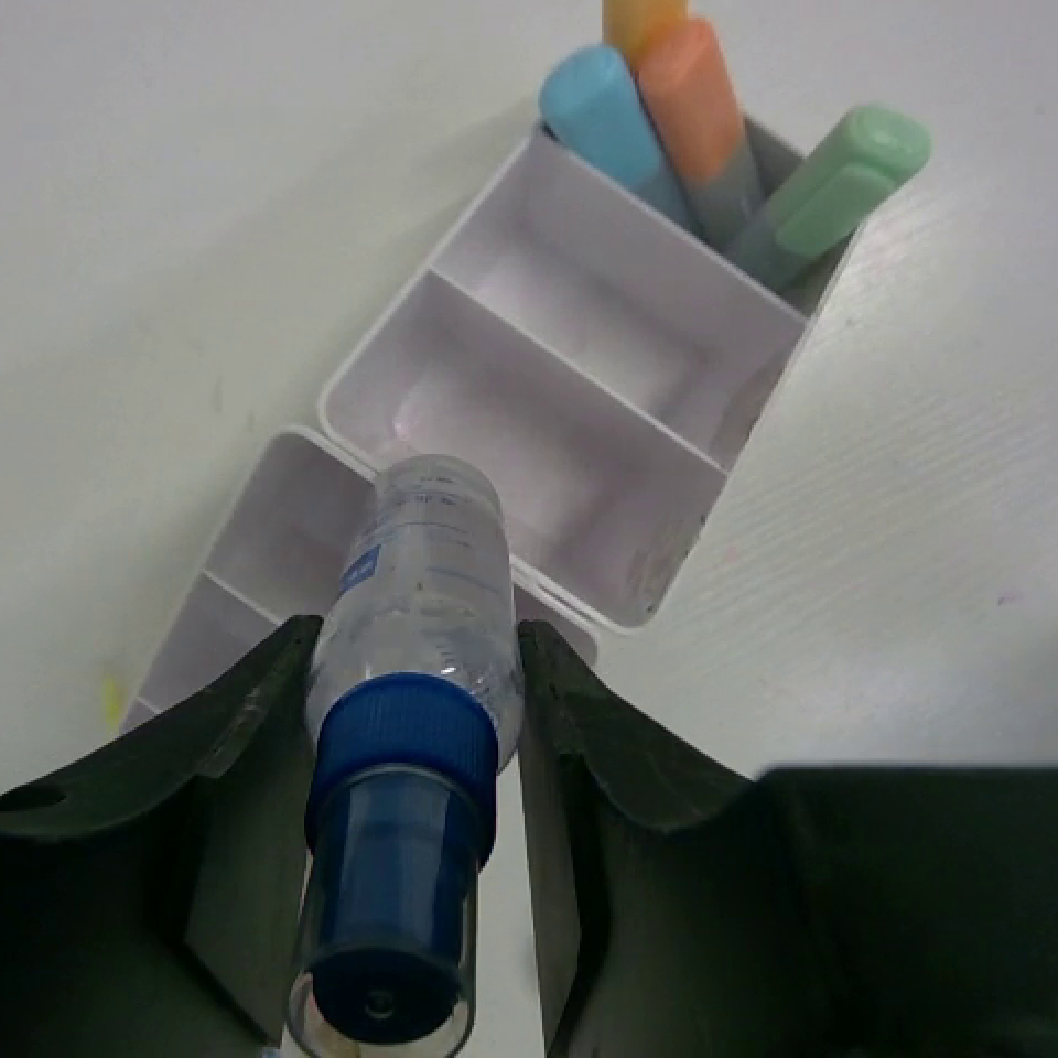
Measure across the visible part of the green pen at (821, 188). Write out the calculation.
True size ~ 2.0 cm
Endpoints: (801, 168), (856, 223)
Apparent size = sqrt((856 - 801)**2 + (223 - 168)**2) = 78 px
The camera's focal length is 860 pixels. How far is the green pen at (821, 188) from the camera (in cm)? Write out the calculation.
Depth = focal length * true size / apparent size = 860 * 2.0 / 78 = 22.1 cm
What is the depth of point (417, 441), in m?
0.327
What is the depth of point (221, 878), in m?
0.082
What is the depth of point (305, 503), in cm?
21.8
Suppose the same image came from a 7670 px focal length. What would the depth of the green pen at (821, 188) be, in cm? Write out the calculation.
Depth = focal length * true size / apparent size = 7670 * 2.0 / 78 = 196.7 cm
